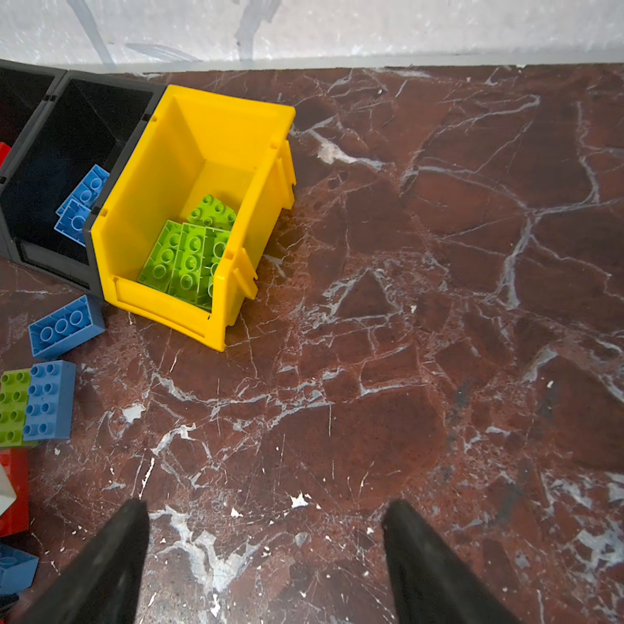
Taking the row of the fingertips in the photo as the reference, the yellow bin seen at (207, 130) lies above it.
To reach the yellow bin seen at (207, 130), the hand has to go left.
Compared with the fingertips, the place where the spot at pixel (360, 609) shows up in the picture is lower.
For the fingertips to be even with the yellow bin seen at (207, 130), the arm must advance 11.6 inches.
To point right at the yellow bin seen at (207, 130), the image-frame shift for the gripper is up.
